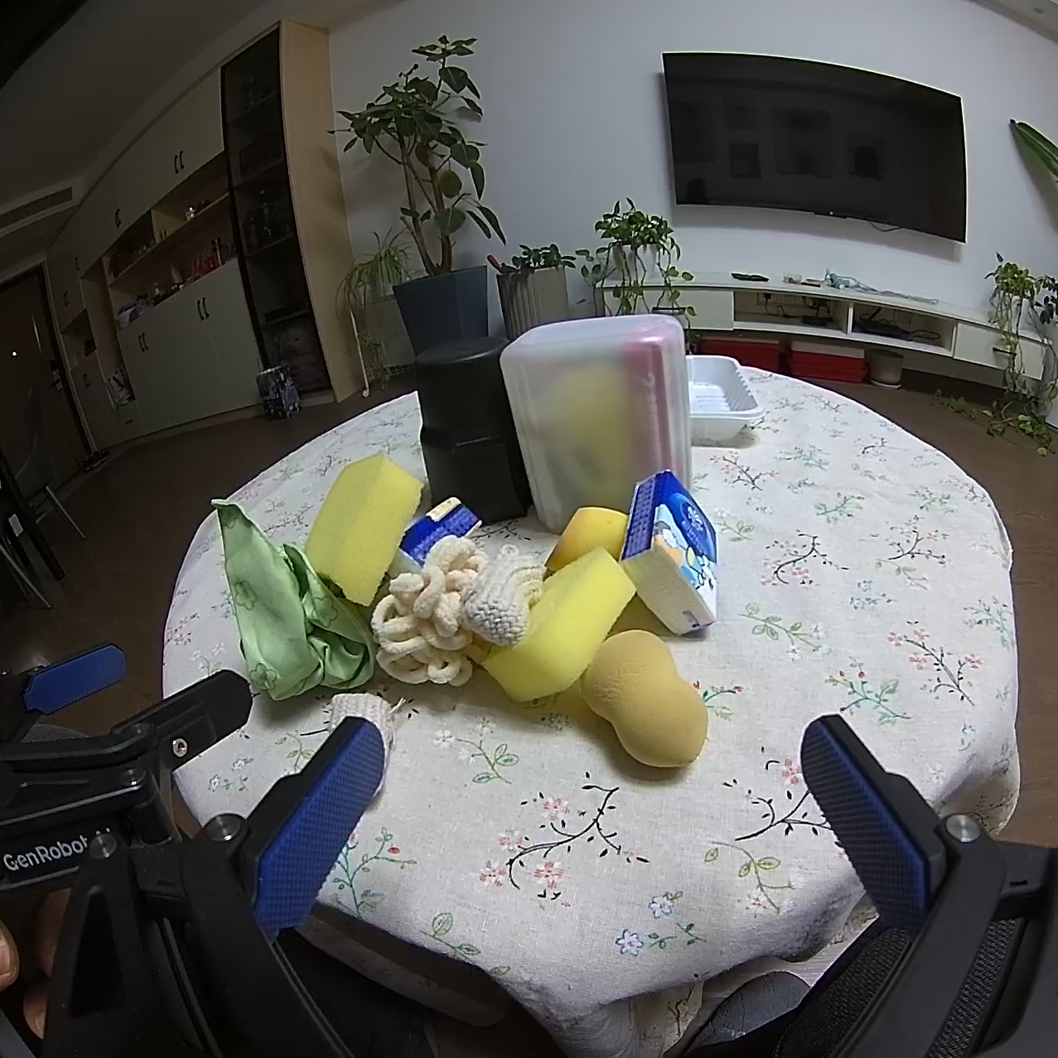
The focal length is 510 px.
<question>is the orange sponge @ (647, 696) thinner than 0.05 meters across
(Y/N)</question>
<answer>Y</answer>
